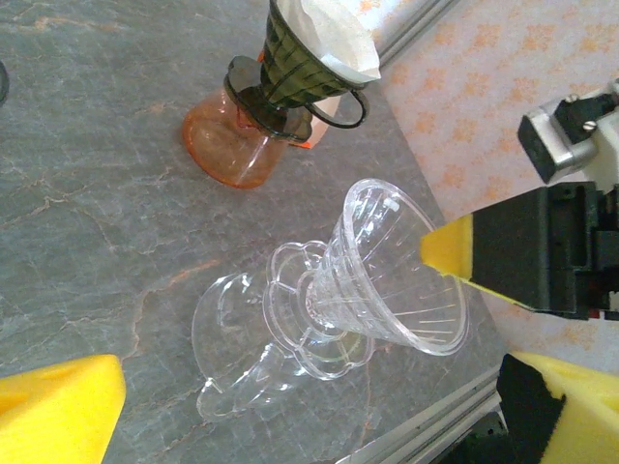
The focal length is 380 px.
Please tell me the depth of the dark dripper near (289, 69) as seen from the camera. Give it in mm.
289
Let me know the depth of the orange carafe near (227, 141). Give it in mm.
342
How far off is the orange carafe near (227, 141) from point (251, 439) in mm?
246
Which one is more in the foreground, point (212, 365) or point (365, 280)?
point (365, 280)
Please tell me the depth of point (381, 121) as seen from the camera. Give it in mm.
763
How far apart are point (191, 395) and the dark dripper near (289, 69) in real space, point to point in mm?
252
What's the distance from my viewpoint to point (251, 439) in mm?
285
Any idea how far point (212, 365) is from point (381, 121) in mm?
616
